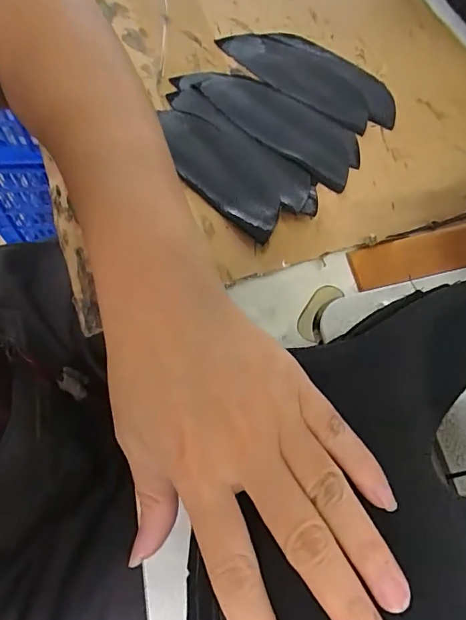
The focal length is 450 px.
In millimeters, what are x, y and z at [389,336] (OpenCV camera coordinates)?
(69, 12, 200)

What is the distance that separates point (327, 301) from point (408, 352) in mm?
92

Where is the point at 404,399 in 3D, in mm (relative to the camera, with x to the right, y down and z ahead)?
(71, 37, 189)

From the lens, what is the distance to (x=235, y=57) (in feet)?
1.174

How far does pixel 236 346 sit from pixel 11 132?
748 mm

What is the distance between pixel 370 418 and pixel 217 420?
0.065 meters

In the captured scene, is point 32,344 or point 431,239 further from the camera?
point 32,344

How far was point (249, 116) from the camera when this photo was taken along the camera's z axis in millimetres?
331

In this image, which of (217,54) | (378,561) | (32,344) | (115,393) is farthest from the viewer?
(32,344)

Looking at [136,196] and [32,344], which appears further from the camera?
[32,344]

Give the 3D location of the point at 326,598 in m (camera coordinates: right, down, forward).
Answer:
(0.032, 0.100, 0.156)

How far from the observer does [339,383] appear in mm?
192

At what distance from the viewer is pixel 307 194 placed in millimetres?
300

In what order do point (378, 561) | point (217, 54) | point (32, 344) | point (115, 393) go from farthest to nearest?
point (32, 344) > point (217, 54) > point (115, 393) > point (378, 561)

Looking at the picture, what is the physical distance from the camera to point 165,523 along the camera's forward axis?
19.2 cm

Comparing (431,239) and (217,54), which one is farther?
(217,54)

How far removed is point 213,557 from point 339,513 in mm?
48

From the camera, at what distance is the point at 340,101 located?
13.43 inches

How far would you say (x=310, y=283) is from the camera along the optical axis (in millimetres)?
285

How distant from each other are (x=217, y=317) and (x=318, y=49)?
29.2cm

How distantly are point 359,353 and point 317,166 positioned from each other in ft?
0.546

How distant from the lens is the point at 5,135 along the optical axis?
2.488ft

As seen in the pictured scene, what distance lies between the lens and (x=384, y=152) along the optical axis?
0.325 m
